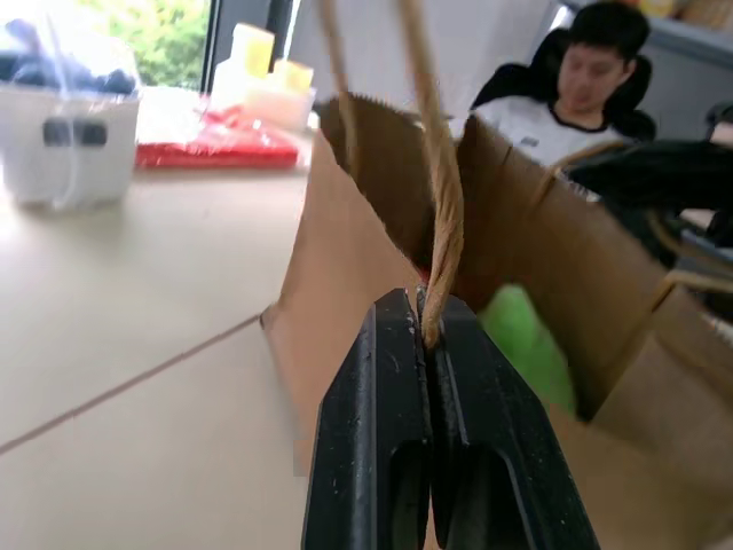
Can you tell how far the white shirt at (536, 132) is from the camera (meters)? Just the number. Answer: 1.11
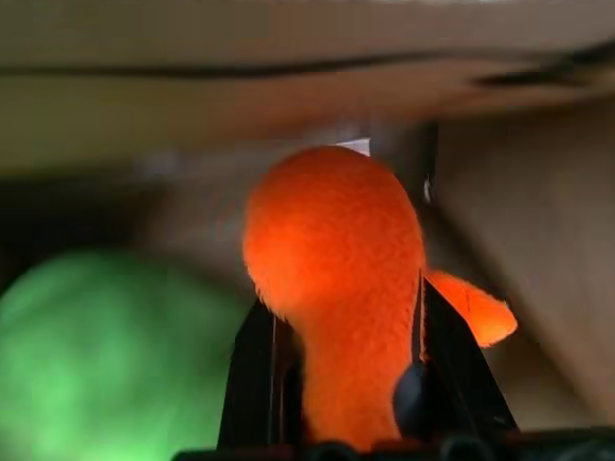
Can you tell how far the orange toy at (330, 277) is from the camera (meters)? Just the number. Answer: 0.07
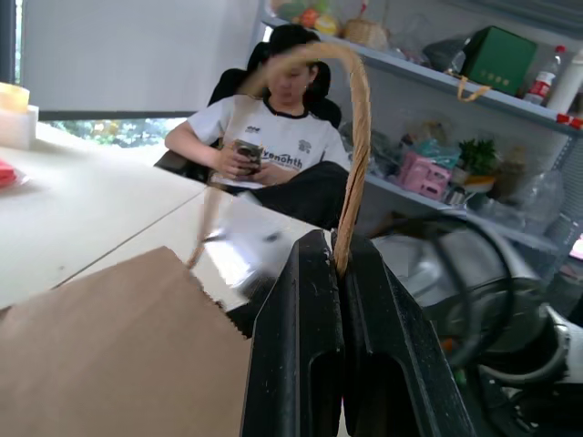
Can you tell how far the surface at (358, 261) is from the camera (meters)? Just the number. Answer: 0.07
